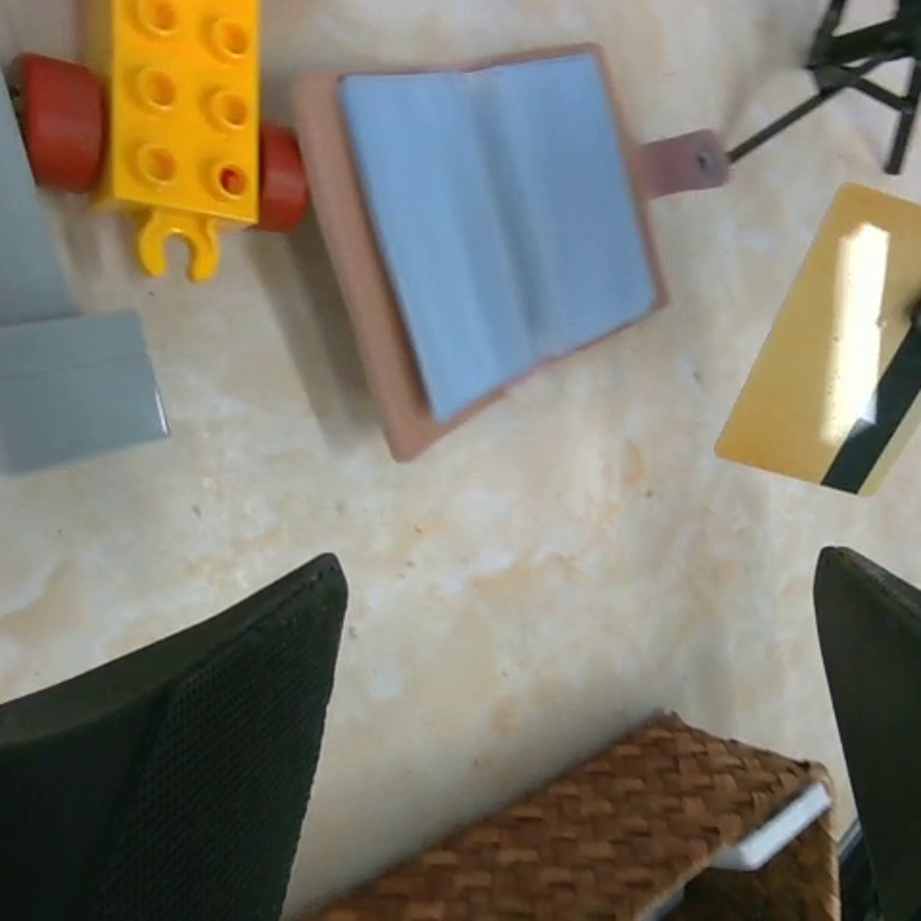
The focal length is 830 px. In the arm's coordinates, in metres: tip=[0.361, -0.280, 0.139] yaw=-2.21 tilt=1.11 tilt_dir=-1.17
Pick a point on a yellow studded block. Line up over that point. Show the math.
Yellow studded block: at (173, 48)
Where the gripper would land: (274, 530)
Offset right in the picture ~ -0.043 m
Offset up in the picture ~ 0.109 m
Picture right, in the arm's axes = (cos(yaw), sin(yaw)) = (cos(-2.21), sin(-2.21)) = (-0.597, -0.803)
Picture up, in the arm's axes = (-sin(yaw), cos(yaw)) = (0.803, -0.597)
Move = offset right * picture right + offset up * picture up = -0.043 * (-0.597, -0.803) + 0.109 * (0.803, -0.597) = (0.113, -0.031) m
Target = tip + move = (0.361, -0.280) + (0.113, -0.031) = (0.474, -0.311) m
Distance to move = sqrt(0.113**2 + (-0.031)**2) = 0.117 m
Lined up already (within 0.02 m)? 0.117 >= 0.02, so no
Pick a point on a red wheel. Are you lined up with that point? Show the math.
Red wheel: at (54, 85)
Where the gripper would land: (274, 530)
Offset right in the picture ~ -0.063 m
Offset up in the picture ~ 0.095 m
Picture right, in the arm's axes = (cos(yaw), sin(yaw)) = (cos(-2.21), sin(-2.21)) = (-0.597, -0.803)
Picture up, in the arm's axes = (-sin(yaw), cos(yaw)) = (0.803, -0.597)
Move = offset right * picture right + offset up * picture up = -0.063 * (-0.597, -0.803) + 0.095 * (0.803, -0.597) = (0.114, -0.006) m
Target = tip + move = (0.361, -0.280) + (0.114, -0.006) = (0.475, -0.286) m
Distance to move = sqrt(0.114**2 + (-0.006)**2) = 0.114 m
Lined up (within 0.02 m)? 0.114 >= 0.02, so no
